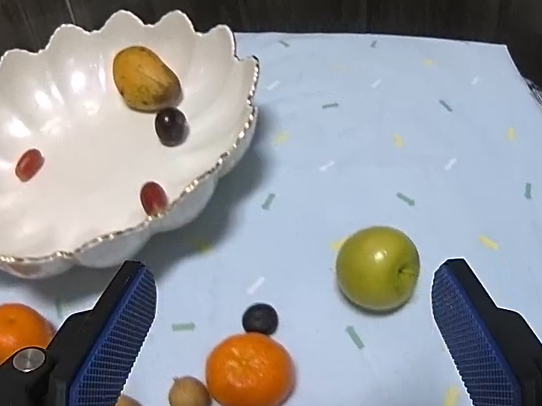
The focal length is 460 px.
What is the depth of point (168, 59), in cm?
41.2
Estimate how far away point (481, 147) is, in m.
0.35
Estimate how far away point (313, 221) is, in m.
0.31
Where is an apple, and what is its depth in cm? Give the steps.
Location: (375, 260)
Opposite edges: (336, 268), (419, 268)
Size in the image = 419 - 336 = 83 px
Physical size: about 4.6 cm
Distance = focal length * physical size / size in the image = 460 * 4.6 / 83 = 25.5 cm
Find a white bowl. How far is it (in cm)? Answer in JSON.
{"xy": [56, 102], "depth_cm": 40.3}
